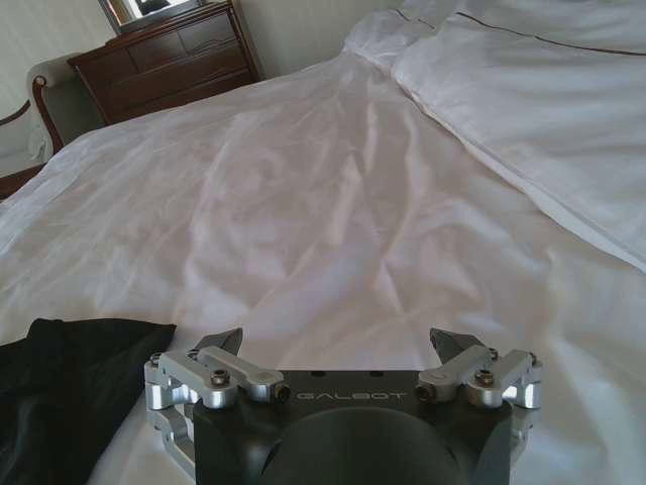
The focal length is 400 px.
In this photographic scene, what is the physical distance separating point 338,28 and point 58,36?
2.103m

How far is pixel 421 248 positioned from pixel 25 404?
1.289ft

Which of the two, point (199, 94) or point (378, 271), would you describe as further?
point (199, 94)

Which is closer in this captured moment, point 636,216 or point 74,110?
point 636,216

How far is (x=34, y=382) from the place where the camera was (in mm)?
401

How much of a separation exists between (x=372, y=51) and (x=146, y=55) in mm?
2150

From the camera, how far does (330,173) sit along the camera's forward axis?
0.572 meters

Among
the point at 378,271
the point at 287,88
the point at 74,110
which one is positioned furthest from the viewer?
the point at 74,110

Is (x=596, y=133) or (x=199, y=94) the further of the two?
(x=199, y=94)

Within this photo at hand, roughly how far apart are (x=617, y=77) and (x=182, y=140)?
83.1 centimetres

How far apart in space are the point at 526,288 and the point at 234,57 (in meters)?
2.779

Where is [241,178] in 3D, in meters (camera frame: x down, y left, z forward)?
(-0.110, 0.124, 0.639)

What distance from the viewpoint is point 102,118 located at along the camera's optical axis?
10.148 feet

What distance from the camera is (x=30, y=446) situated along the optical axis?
0.305m

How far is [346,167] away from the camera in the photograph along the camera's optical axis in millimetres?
570

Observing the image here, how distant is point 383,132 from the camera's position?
62.4 cm

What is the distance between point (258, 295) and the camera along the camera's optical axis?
411mm

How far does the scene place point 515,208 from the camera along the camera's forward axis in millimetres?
387

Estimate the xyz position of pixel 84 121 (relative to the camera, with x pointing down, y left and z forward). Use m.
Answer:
(-0.914, 1.717, 2.873)

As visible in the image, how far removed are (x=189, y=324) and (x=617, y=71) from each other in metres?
0.503

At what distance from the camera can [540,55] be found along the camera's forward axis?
481 millimetres

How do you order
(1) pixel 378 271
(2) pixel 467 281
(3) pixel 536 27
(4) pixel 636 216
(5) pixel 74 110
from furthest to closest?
(5) pixel 74 110
(3) pixel 536 27
(1) pixel 378 271
(2) pixel 467 281
(4) pixel 636 216

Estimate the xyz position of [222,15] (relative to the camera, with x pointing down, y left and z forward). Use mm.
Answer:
(-1482, 615, 2516)
